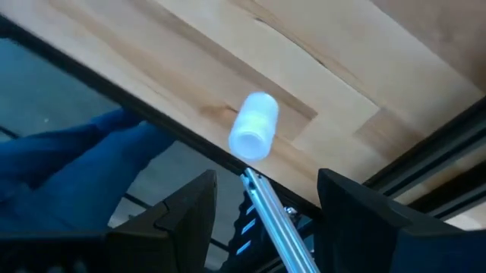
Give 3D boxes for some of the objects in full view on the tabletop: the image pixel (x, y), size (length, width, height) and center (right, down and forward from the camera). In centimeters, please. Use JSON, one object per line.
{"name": "white plastic bottle", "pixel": [254, 129], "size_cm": [3.1, 2.9, 6.3], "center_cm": [1.1, -1.3, 20.2]}

